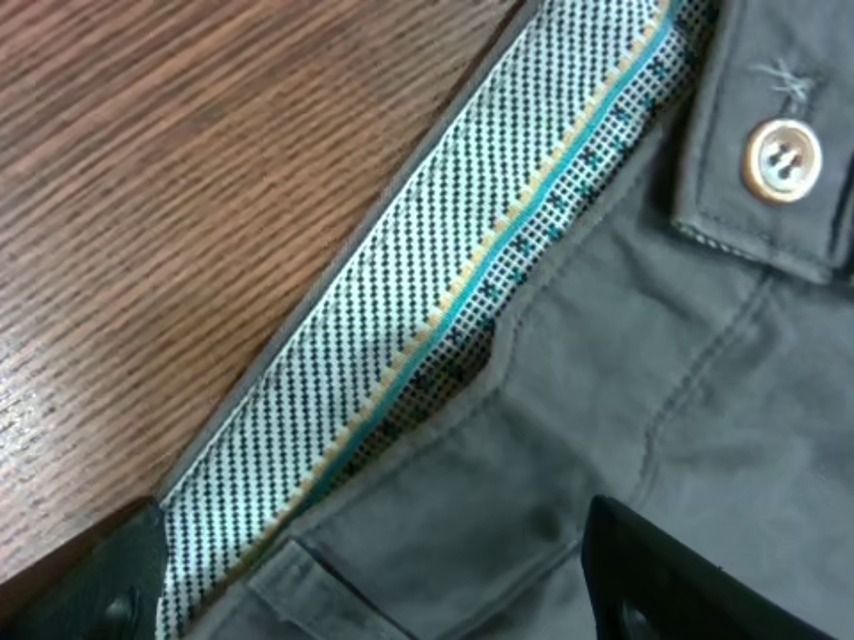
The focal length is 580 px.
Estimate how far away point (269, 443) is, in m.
0.100
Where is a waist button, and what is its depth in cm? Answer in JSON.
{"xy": [778, 159], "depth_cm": 10.7}
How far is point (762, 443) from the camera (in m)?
0.119
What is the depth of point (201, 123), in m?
0.092
